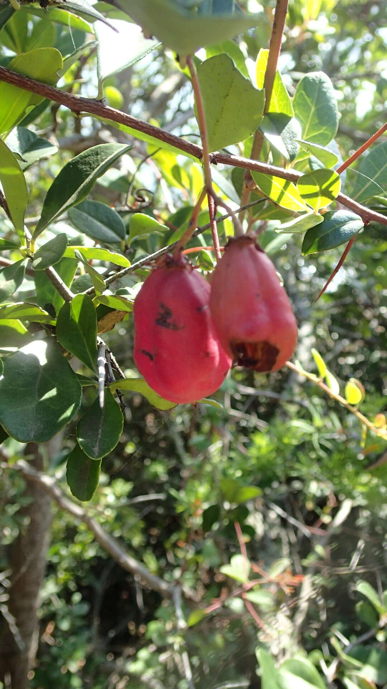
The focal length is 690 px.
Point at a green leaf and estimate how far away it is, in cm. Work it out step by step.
Pixel: (228, 102)
Edges: (218, 55), (237, 143)
Apparent span = sqrt((237 - 218)^2 + (143 - 55)^2) = 90 px
Actual span: about 2.0 cm
Distance from the camera = focal length * actual span / apparent span = 690 * 2.0 / 90 = 15.3 cm
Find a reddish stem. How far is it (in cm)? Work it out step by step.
Pixel: (213, 226)
Edges: (209, 191), (218, 259)
Apparent span = sqrt((218 - 209)^2 + (259 - 191)^2) = 69 px
Actual span: about 1.6 cm
Distance from the camera = focal length * actual span / apparent span = 690 * 1.6 / 69 = 16.0 cm
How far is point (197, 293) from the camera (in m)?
0.144
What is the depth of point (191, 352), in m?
0.141
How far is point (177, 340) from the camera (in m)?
0.140
